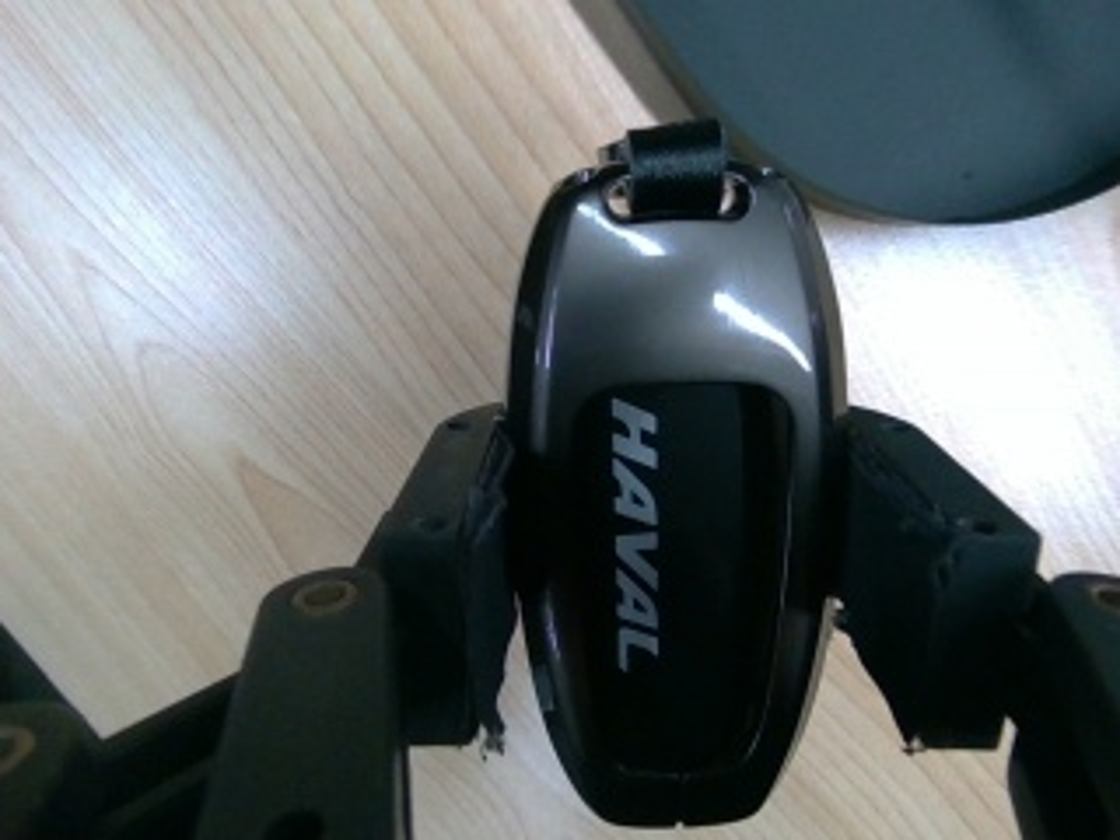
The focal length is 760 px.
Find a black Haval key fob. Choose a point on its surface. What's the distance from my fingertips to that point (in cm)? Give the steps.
Where the fingertips would meet: pixel (664, 463), depth ≈ 11.2 cm
Black Haval key fob: pixel (673, 376), depth ≈ 8.2 cm
Forward = object depth - fingertip depth = 8.2 - 11.2 = -3.0 cm
Right of the fingertips ≈ -0.1 cm
Down from the fingertips ≈ -1.1 cm
Straight-line distance = sqrt(forward^2 + right^2 + down^2) = sqrt((-3.0)^2 + (-0.1)^2 + (-1.1)^2) = 3.2 cm
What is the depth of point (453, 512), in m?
0.08
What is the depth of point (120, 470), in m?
0.23
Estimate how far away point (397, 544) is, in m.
0.07
